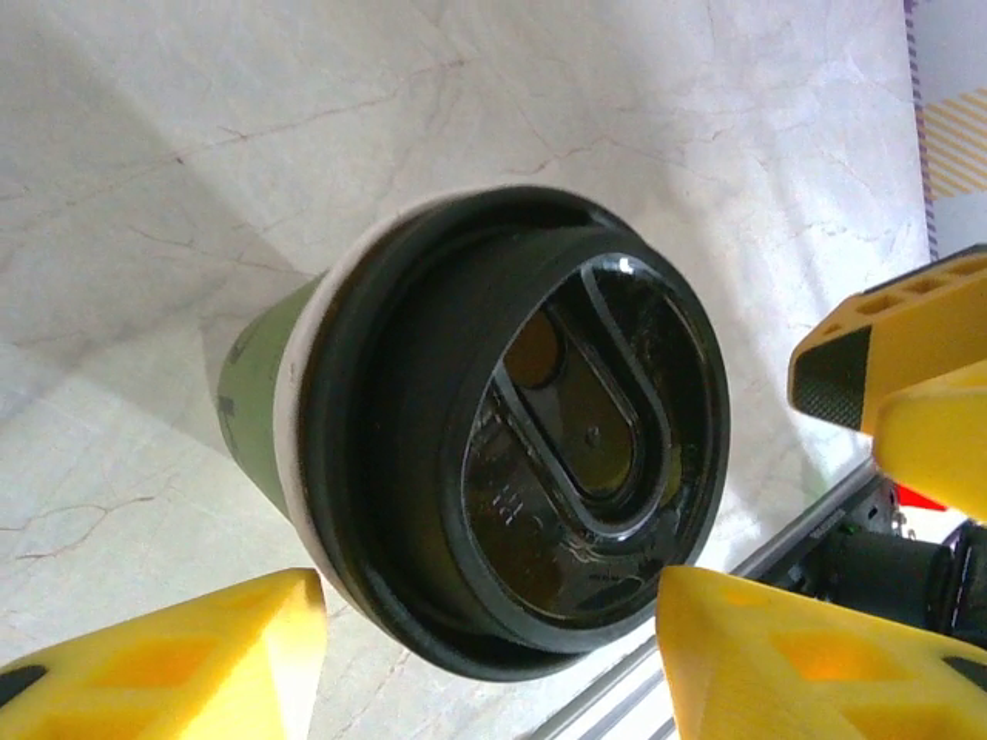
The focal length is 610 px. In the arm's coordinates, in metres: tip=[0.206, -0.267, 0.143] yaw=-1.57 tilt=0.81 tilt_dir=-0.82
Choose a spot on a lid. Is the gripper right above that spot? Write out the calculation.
Lid: pixel (525, 432)
Spot straight below the gripper: (489, 601)
Offset right in the picture ≈ 0.008 m
Offset up in the picture ≈ 0.025 m
Picture right, in the arm's axes = (cos(yaw), sin(yaw)) = (cos(-1.57), sin(-1.57)) = (0.001, -1.000)
Picture up, in the arm's axes = (-sin(yaw), cos(yaw)) = (1.000, 0.001)
Move = offset right · picture right + offset up · picture up = 0.008 · (0.001, -1.000) + 0.025 · (1.000, 0.001) = (0.025, -0.008) m
Goal = tip + move = (0.206, -0.267) + (0.025, -0.008) = (0.231, -0.275) m
Distance to move = √(0.025² + (-0.008)²) = 0.026 m
Lined up (within 0.02 m)? 0.026 ≥ 0.02, so no
